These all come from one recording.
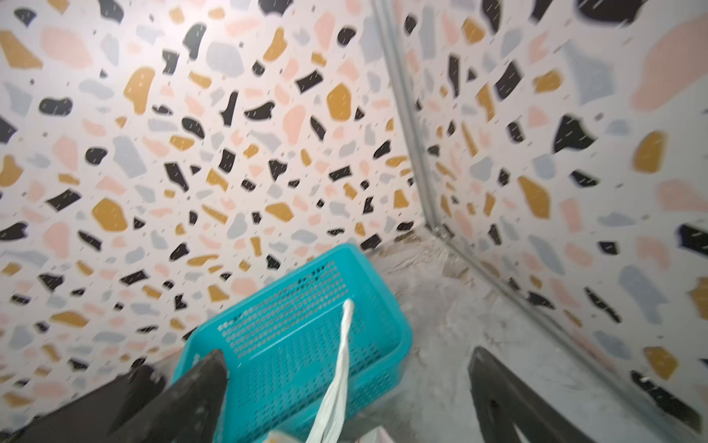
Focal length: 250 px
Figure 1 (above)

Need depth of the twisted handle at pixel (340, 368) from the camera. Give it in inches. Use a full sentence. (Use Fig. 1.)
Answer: The twisted handle at pixel (340, 368) lies at roughly 10.3 in from the camera.
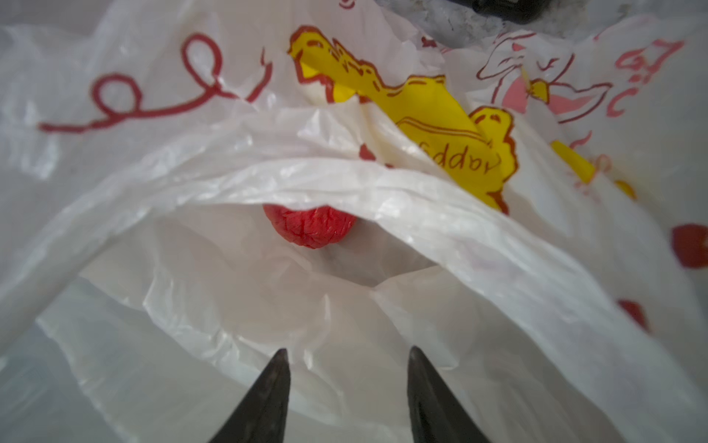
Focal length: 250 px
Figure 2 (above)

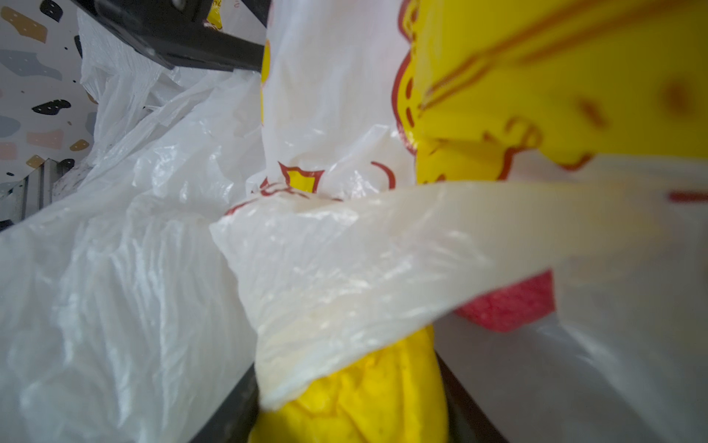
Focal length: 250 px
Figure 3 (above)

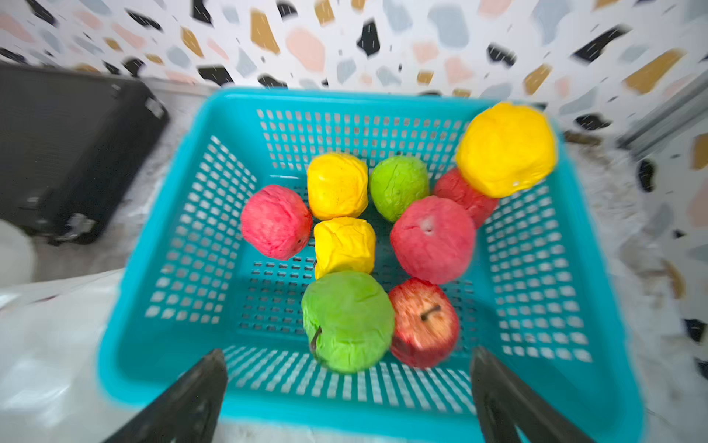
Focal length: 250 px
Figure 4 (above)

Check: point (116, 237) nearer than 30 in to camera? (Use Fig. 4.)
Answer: Yep.
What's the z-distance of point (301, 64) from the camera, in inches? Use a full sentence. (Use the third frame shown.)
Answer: Measured from the camera, point (301, 64) is 3.7 in away.
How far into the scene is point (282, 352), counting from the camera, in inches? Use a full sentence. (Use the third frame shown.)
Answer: Judging by eye, point (282, 352) is 2.7 in from the camera.
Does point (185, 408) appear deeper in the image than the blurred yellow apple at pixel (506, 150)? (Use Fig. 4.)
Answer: Nope.
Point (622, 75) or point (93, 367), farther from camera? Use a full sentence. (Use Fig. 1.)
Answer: Comparing point (622, 75) with point (93, 367), the object at greater depth is point (93, 367).
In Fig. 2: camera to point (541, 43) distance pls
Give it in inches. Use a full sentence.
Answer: The z-distance from the camera to point (541, 43) is 6.8 in.
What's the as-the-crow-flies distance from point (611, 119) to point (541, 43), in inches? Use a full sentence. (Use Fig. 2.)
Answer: Between point (611, 119) and point (541, 43), the distance is 2.7 in.
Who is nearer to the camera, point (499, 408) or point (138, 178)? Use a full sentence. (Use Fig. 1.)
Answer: In the comparison between point (499, 408) and point (138, 178), the closer to the camera is point (499, 408).
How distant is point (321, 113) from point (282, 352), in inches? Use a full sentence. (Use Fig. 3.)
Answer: The real-world distance between point (282, 352) and point (321, 113) is approximately 3.1 in.
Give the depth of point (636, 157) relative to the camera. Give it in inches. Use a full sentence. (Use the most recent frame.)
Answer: Point (636, 157) lies at roughly 14.0 in from the camera.
